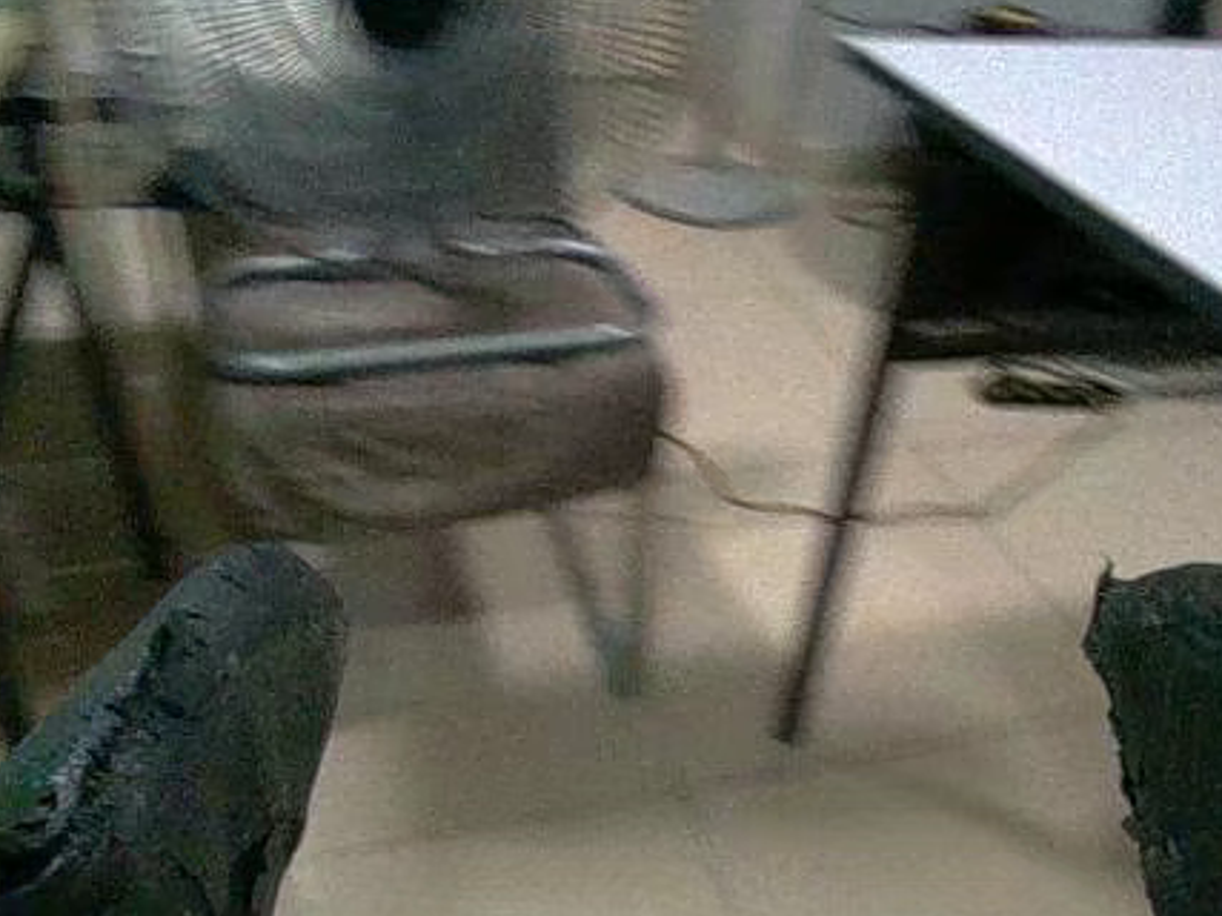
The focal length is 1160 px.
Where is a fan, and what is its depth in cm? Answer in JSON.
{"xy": [319, 15], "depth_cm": 80.4}
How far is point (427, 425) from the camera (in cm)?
88.7
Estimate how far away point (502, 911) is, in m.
0.916
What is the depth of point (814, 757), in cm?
104.2
